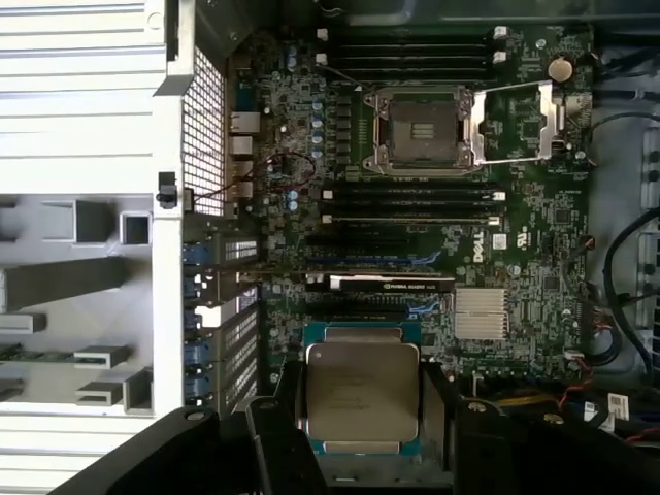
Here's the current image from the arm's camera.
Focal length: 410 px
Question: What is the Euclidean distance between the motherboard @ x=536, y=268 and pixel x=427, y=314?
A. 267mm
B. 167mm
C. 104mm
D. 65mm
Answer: C.

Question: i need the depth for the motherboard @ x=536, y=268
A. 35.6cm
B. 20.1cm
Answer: A.

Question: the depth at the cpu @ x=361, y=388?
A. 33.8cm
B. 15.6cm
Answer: B.

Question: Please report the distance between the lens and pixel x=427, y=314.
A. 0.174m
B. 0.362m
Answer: B.

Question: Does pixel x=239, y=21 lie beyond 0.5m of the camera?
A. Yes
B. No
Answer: B.

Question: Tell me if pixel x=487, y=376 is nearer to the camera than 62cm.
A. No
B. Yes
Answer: B.

